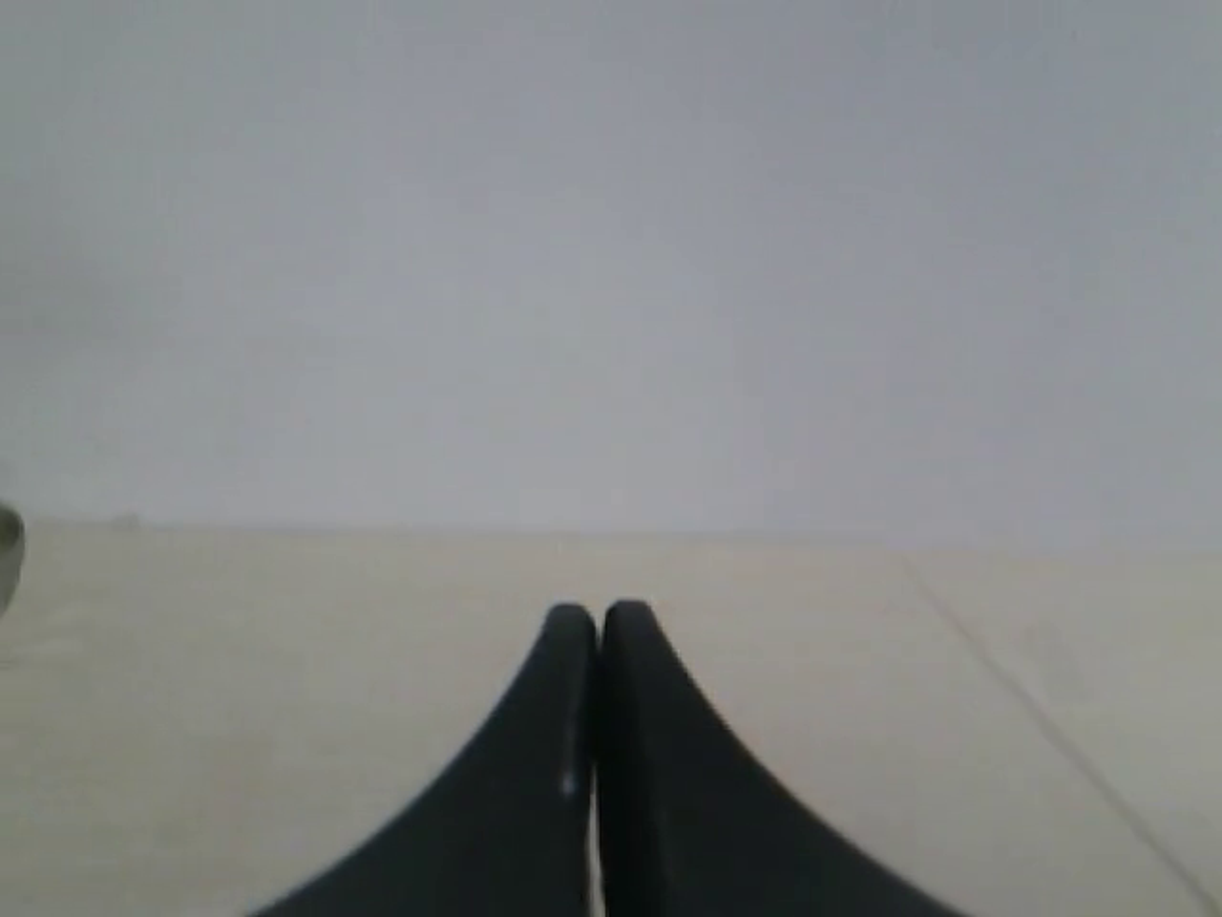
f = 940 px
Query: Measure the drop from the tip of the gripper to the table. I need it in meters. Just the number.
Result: 0.268
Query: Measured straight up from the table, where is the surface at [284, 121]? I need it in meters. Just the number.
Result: 0.298
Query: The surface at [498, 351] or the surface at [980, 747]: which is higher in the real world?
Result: surface at [498, 351]
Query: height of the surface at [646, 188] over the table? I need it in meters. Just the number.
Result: 0.276
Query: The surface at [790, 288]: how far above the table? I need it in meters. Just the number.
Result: 0.214
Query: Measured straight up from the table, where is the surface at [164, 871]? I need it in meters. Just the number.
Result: 0.000
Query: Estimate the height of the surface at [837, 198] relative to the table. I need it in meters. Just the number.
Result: 0.280
